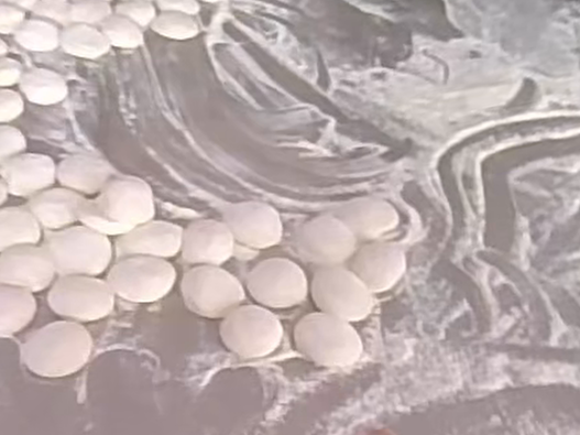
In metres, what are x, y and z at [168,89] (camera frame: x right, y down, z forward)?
(-0.102, -0.106, 0.712)

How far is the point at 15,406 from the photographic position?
46.0 centimetres

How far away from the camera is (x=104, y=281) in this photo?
1.745 feet

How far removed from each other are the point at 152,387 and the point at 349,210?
211 millimetres

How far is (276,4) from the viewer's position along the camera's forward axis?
84.7 cm

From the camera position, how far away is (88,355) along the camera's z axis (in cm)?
49.1

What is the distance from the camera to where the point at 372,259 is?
0.584 m

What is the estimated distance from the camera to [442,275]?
0.588 m

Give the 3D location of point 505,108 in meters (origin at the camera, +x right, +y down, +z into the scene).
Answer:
(0.189, -0.095, 0.761)

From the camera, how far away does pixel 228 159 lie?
65.1 cm

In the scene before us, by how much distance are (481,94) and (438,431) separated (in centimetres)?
37.5

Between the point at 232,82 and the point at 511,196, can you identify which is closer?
the point at 511,196

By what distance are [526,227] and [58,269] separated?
34.1cm

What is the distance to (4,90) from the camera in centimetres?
67.3

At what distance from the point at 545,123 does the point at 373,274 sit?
26.7 cm

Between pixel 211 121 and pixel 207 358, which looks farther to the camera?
pixel 211 121

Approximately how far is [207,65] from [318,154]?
15.1cm

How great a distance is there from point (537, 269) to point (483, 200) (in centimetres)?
7.5

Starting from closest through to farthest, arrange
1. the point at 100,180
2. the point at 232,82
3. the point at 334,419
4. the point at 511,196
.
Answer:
1. the point at 334,419
2. the point at 100,180
3. the point at 511,196
4. the point at 232,82

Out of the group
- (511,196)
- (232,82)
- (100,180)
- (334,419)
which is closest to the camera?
(334,419)

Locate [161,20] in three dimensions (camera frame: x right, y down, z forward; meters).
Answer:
(-0.120, -0.182, 0.791)

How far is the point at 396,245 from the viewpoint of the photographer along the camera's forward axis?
60.0cm
